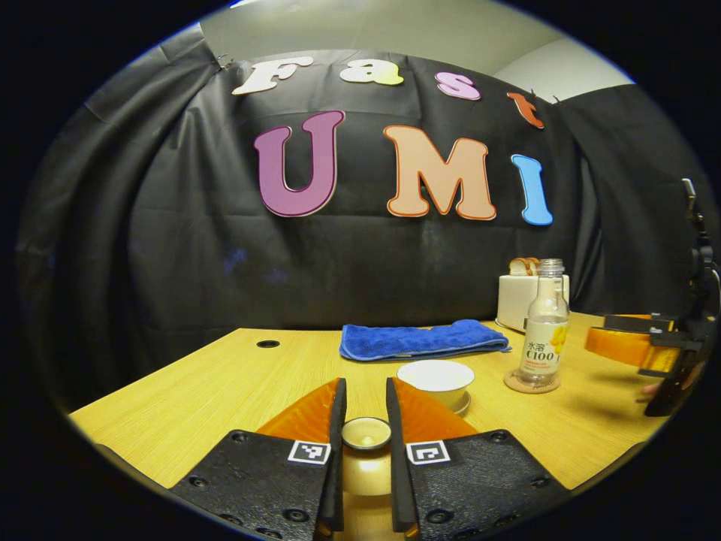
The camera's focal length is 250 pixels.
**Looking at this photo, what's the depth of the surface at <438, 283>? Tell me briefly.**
Maybe 630 mm.

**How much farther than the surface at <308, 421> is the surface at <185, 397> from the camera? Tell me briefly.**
The surface at <185, 397> is farther by 124 mm.

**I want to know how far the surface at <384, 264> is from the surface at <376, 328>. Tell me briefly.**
They're about 195 mm apart.

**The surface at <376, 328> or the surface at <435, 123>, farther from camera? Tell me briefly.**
That would be the surface at <435, 123>.

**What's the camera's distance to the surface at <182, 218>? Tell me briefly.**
I'd estimate 544 mm.

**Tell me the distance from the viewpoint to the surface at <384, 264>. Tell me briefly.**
Somewhere near 623 mm.

